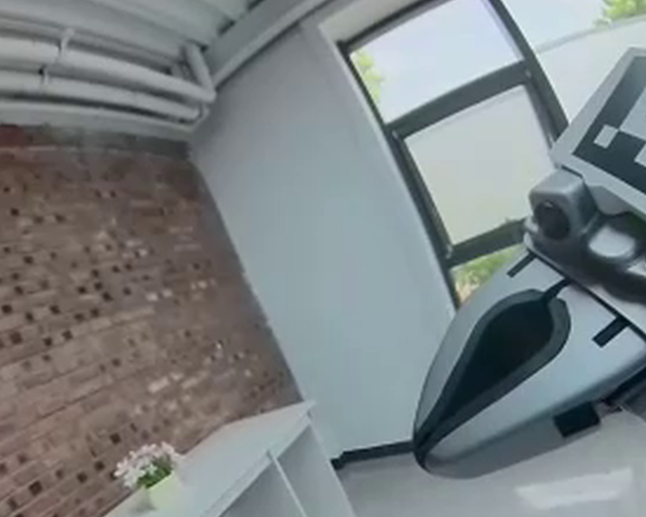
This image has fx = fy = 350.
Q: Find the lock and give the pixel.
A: I can't see the lock here.
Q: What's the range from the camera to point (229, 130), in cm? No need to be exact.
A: Depth: 223 cm.
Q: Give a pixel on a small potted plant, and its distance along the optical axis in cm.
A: (149, 468), 74 cm
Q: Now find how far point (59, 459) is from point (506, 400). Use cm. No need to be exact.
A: I get 112 cm.
